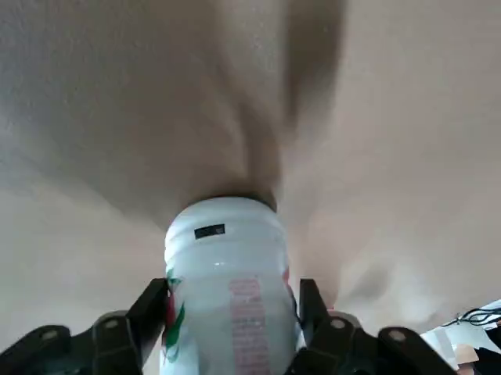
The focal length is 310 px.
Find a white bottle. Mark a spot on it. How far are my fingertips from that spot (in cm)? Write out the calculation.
Where the fingertips would meet: pixel (235, 290), depth ≈ 15.6 cm
White bottle: pixel (232, 314), depth ≈ 11.9 cm
Ahead = object depth − fingertip depth = 11.9 − 15.6 = -3.7 cm
Right of the fingertips ≈ 0.1 cm
Down from the fingertips ≈ -0.2 cm
Straight-line distance = √(ahead² + right² + down²) = √((-3.7)² + 0.1² + (-0.2)²) = 3.7 cm
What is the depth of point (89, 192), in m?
0.133
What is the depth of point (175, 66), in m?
0.092
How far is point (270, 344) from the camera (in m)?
0.116
